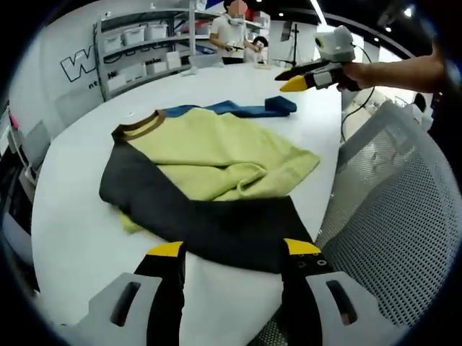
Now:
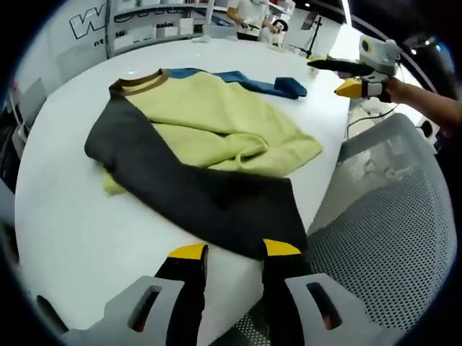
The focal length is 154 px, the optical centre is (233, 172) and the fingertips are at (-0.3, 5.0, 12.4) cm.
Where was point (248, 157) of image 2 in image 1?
[248, 184]
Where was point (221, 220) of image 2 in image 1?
[232, 245]
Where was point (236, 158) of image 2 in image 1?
[237, 187]
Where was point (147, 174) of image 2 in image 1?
[160, 213]
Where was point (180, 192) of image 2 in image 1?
[192, 225]
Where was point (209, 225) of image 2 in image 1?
[222, 250]
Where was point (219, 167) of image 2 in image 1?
[223, 198]
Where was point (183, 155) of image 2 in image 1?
[190, 192]
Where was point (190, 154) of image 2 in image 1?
[196, 190]
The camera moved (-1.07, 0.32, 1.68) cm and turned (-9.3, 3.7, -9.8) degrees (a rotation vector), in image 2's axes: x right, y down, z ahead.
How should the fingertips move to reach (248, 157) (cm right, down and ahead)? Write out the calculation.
Same point in image 1: (248, 184)
Lens distortion: small
Corrected for the turn = (248, 184) rotated by (9.3, -3.7, 9.8) degrees = (238, 161)
Disparity in x = 238 - 248 = -10 px
Pixels from centre = 238 - 233 = 5 px
Depth = (focal length * move right - pixels from centre * move ahead) / disparity = (154 * (-1.07) - 5 * 1.68) / (-10) = (-164.78 - 8.4) / (-10) = -173.18 / (-10) = 17.3 cm
Right of the camera = (x - centre x) * depth / focal length = (248 - 233) * 17.3 / 154 = 1.7 cm
Down from the camera = (y - centre y) * depth / focal length = (157 - 172) * 17.3 / 154 = -1.7 cm
Offset = (right, down, depth) - fingertips = (1.7, -1.7, 17.3) - (-0.3, 5.0, 12.4) = (2.0, -6.7, 4.9) cm
Between the fingers? no
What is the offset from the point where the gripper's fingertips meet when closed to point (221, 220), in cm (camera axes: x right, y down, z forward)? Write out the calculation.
Same point in image 1: (232, 245)
Lens distortion: small
Corrected for the turn = (232, 245) rotated by (9.3, -3.7, 9.8) degrees = (213, 215)
Disparity in x = 213 - 221 = -8 px, too small to triangulate
Depth ≈ 13.4 cm
Right of the camera ≈ -1.1 cm
Down from the camera ≈ 4.4 cm
Offset = (right, down, depth) - fingertips = (-1.1, 4.4, 13.4) - (-0.3, 5.0, 12.4) = (-0.8, -0.6, 1.0) cm
Between the fingers? maybe
